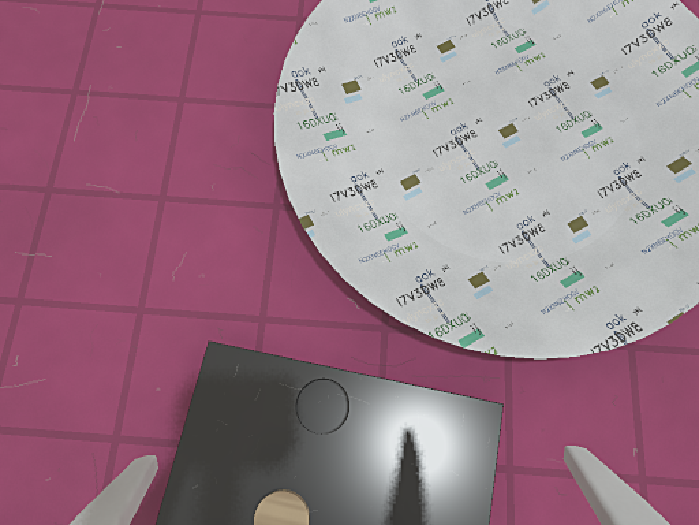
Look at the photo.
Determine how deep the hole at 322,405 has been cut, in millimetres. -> 7 mm
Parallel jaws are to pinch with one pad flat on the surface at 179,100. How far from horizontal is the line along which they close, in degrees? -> 90°
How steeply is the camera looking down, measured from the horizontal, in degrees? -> 73°
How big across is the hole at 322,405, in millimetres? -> 24 mm
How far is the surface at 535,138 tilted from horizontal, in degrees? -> 0°
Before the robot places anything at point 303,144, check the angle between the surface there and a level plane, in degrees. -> 23°
